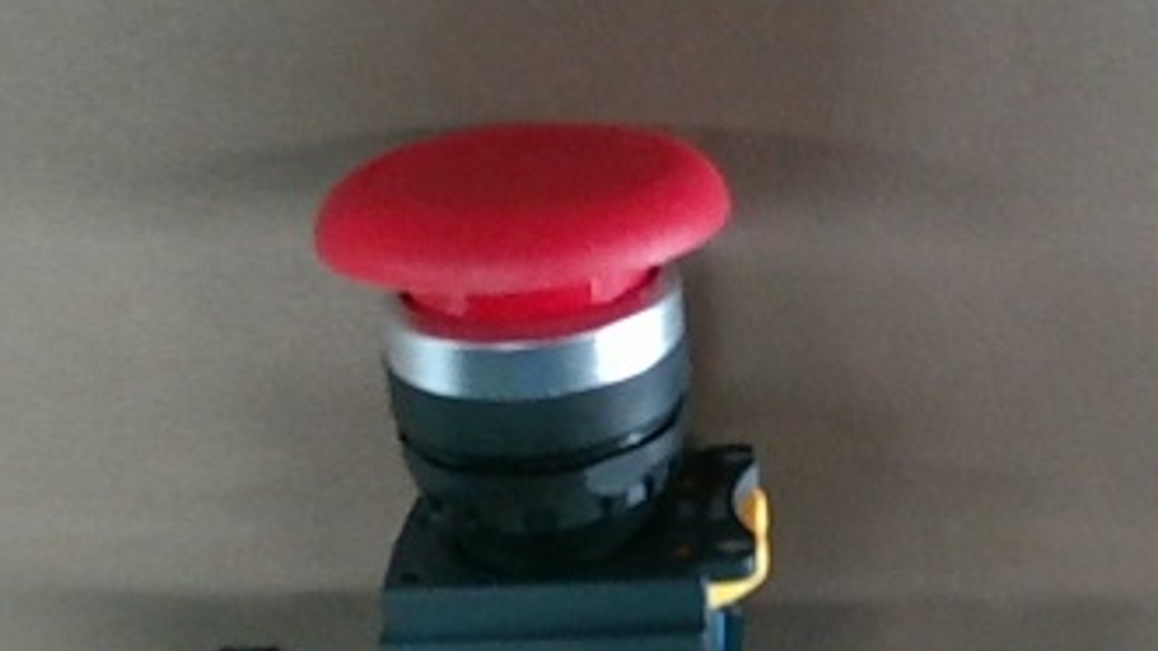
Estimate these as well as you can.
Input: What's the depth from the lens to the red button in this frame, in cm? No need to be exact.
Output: 12 cm
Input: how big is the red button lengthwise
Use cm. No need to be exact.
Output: 4 cm
